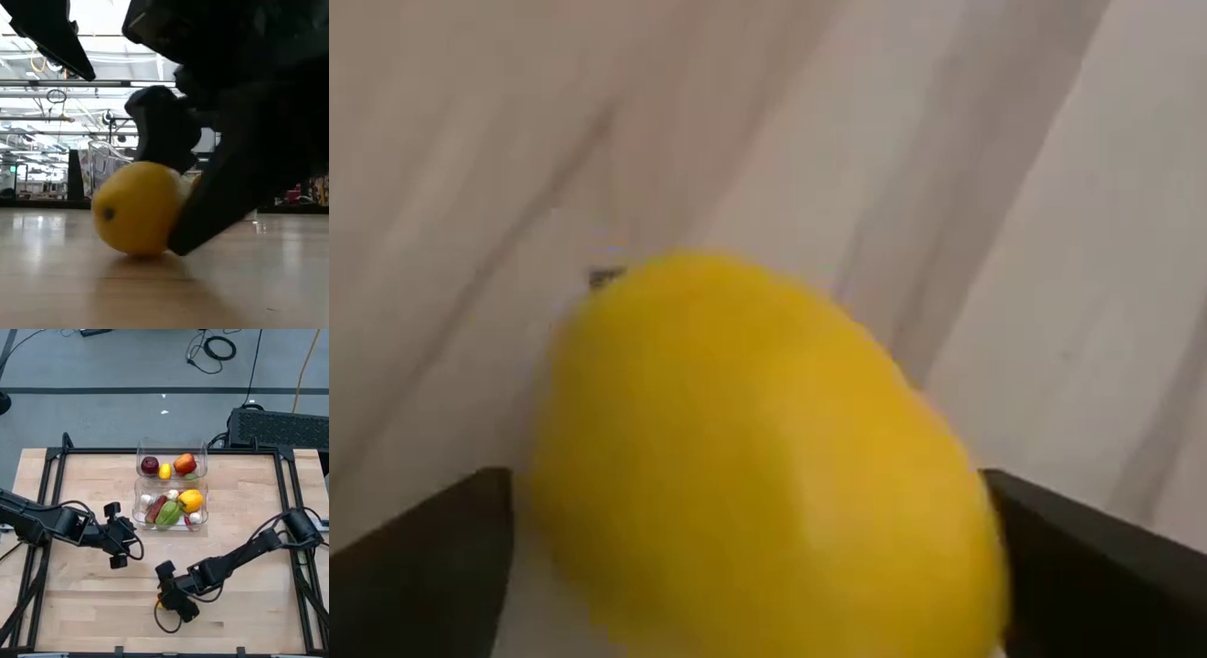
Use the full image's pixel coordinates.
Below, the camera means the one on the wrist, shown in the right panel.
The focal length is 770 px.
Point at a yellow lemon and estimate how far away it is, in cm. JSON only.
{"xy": [763, 512], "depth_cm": 7.8}
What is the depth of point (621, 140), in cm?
13.1
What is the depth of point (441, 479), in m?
0.114
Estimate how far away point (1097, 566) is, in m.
0.079
